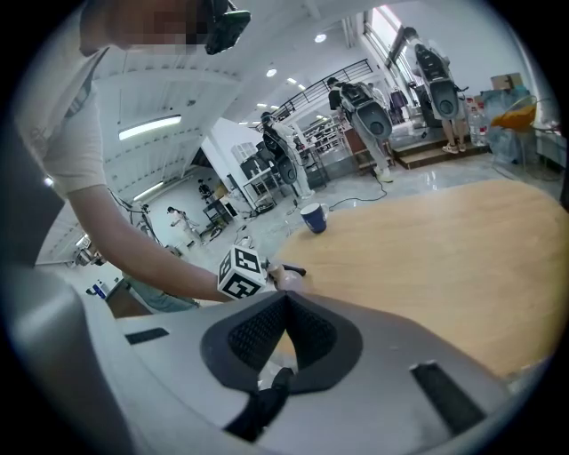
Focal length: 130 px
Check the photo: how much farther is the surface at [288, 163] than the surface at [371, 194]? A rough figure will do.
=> 66 cm
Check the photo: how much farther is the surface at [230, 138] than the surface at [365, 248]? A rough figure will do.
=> 382 cm
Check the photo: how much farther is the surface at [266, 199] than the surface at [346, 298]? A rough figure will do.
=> 333 cm
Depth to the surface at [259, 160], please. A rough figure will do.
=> 335 cm
